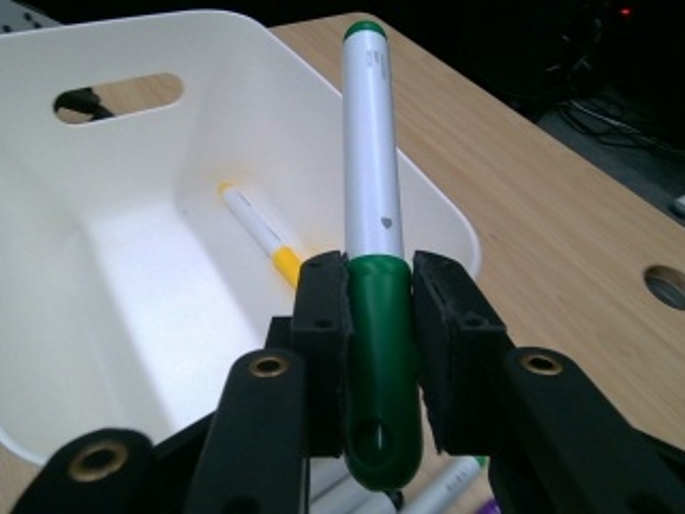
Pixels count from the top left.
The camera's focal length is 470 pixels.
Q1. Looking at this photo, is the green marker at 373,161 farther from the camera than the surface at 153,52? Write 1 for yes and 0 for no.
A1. 0

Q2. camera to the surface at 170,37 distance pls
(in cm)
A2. 29.3 centimeters.

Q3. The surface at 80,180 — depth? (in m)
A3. 0.323 meters.

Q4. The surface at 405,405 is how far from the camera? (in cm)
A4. 8.4 centimeters.

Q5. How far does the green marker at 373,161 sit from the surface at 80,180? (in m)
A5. 0.280 meters.

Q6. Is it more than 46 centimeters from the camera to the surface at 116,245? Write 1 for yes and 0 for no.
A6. 0

